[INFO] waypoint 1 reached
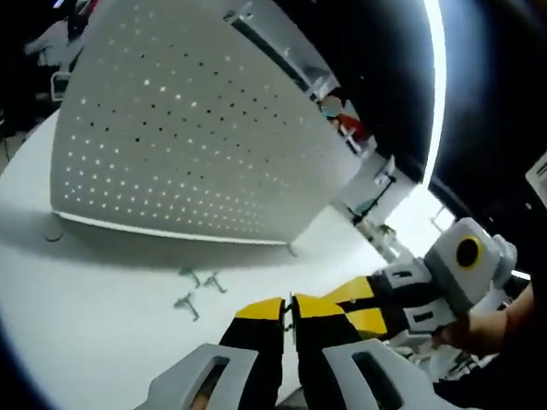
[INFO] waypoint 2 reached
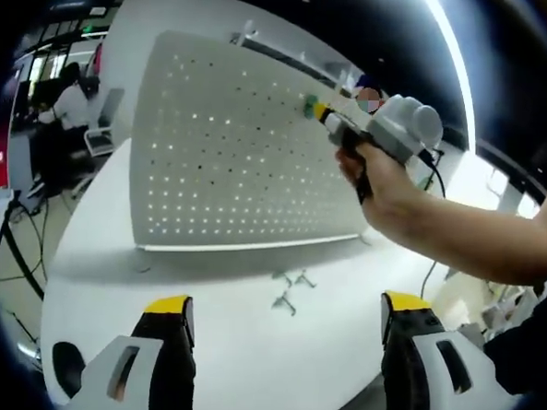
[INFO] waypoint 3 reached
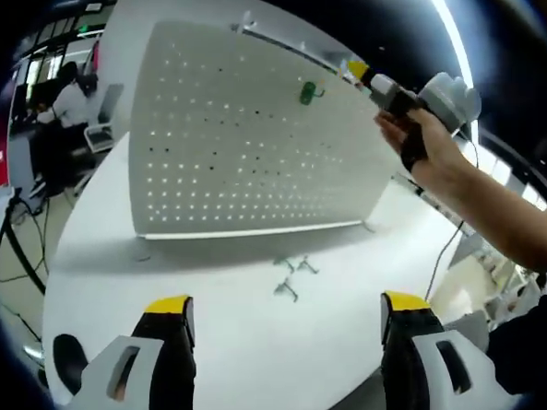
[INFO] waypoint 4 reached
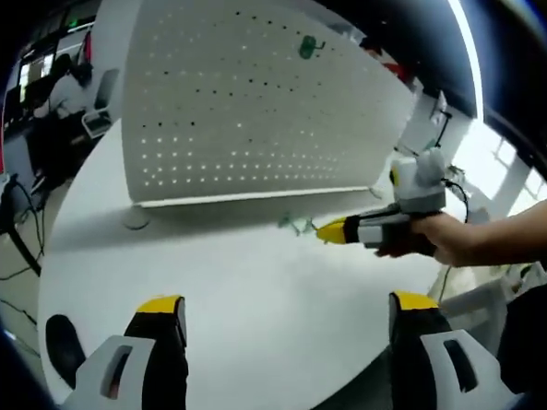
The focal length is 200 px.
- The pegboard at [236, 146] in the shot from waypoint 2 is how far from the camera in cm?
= 30
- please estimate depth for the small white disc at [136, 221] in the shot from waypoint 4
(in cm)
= 28
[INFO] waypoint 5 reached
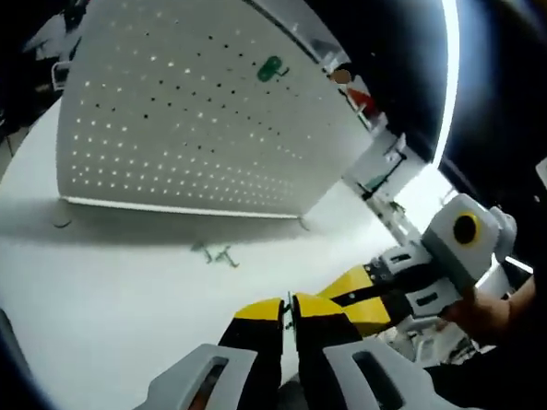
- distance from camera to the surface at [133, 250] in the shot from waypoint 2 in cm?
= 30
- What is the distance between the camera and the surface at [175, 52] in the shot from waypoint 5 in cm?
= 16
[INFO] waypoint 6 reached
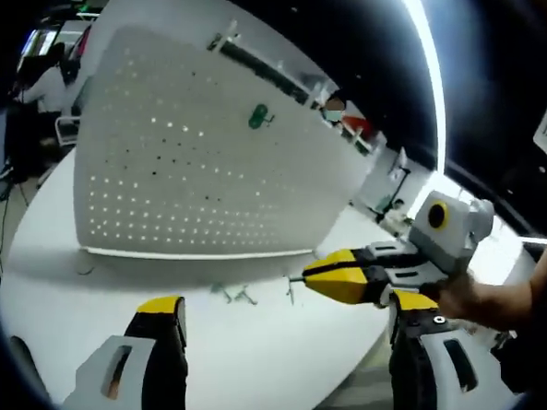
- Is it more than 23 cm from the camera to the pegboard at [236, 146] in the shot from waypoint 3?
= yes
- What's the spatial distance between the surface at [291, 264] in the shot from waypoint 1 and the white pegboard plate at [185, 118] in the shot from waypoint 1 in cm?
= 51
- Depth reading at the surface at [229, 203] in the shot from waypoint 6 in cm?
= 37
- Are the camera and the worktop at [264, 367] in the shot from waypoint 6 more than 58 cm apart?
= no
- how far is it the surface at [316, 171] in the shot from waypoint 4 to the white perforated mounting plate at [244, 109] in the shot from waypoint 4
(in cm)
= 24
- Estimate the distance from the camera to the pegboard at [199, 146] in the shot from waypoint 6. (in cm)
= 28
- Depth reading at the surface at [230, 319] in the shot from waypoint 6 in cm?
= 30
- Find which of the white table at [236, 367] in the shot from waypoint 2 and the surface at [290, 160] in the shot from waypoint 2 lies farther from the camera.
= surface at [290, 160] in the shot from waypoint 2
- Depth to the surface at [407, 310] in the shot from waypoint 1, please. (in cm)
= 10
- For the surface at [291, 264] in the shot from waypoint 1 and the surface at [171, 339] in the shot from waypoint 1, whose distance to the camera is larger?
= surface at [291, 264] in the shot from waypoint 1
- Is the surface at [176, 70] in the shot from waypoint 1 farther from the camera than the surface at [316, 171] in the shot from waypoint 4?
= no
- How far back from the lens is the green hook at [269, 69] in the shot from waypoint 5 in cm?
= 24
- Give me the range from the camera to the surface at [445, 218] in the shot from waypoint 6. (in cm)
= 12
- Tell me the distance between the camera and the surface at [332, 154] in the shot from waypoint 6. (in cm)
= 45
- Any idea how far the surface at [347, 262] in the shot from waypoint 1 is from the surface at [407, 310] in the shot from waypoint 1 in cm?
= 93
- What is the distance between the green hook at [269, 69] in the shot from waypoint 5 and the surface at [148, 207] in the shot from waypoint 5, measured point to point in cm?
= 32
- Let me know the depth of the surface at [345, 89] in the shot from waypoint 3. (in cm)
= 32
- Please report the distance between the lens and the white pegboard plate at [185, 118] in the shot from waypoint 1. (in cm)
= 24
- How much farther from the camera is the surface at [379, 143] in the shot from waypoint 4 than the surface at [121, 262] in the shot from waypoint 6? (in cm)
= 22
